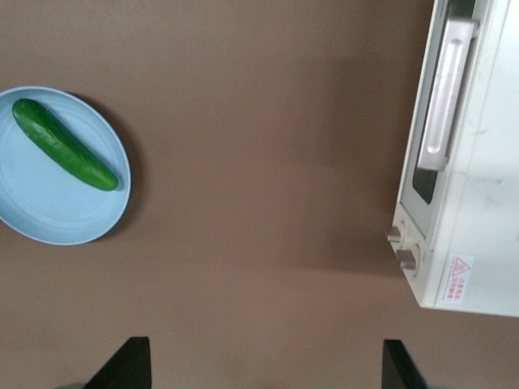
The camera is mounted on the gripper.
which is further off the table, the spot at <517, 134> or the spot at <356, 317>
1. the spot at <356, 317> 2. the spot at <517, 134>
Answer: 2. the spot at <517, 134>
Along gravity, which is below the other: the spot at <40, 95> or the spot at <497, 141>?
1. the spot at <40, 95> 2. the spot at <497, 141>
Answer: 1. the spot at <40, 95>
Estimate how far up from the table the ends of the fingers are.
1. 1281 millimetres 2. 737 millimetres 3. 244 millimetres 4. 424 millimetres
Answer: 4. 424 millimetres
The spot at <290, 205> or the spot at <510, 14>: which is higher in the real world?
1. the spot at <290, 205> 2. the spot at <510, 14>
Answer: 2. the spot at <510, 14>
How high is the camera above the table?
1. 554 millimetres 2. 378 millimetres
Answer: 1. 554 millimetres
